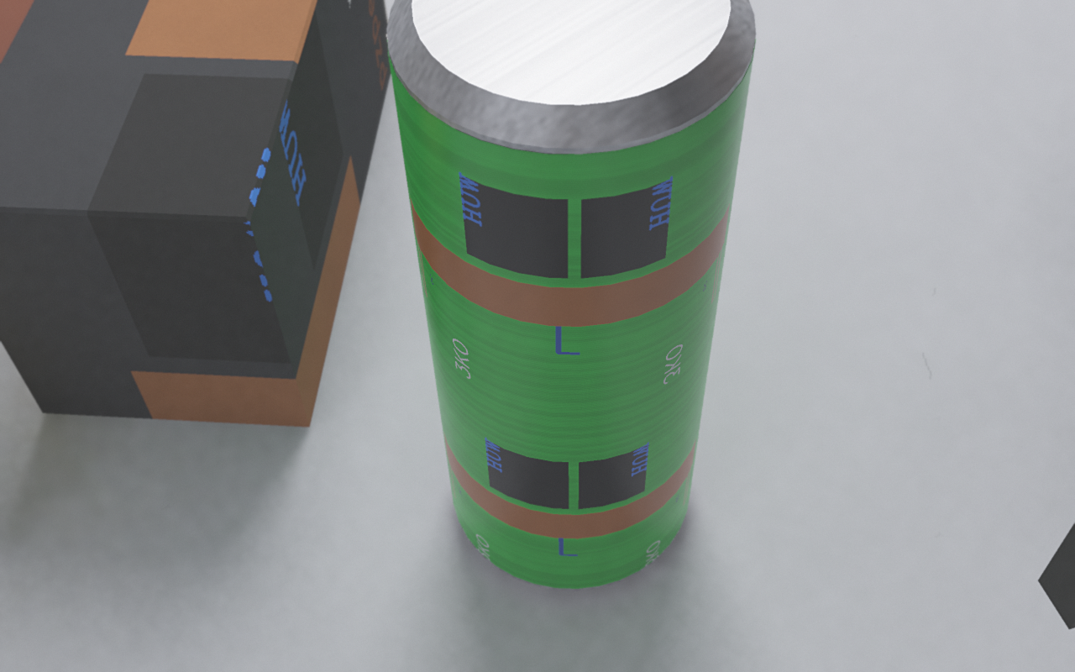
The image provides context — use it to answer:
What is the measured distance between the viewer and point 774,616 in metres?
0.260

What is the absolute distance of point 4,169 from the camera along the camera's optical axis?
24.7 cm

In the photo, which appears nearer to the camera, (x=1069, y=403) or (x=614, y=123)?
(x=614, y=123)

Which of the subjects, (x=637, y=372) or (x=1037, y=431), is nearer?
(x=637, y=372)

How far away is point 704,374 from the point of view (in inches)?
8.96

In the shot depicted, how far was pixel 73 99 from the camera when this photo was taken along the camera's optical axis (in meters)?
0.259

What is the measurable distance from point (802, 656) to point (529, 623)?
0.057 meters

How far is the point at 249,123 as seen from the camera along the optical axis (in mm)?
254

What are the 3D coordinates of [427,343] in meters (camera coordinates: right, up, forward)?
(-0.027, -0.002, 0.308)

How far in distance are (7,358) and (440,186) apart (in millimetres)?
177

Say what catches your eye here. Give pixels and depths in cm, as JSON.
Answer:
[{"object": "can", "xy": [571, 259], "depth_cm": 17.9}]

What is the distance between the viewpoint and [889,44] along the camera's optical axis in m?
0.375

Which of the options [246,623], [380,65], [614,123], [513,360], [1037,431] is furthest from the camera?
[380,65]

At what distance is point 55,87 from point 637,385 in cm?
14.4

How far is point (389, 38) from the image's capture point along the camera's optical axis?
0.176 metres

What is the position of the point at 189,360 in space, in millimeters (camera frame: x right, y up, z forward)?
(-77, -5, 274)

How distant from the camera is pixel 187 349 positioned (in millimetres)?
271

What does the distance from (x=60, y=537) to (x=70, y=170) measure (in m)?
0.084
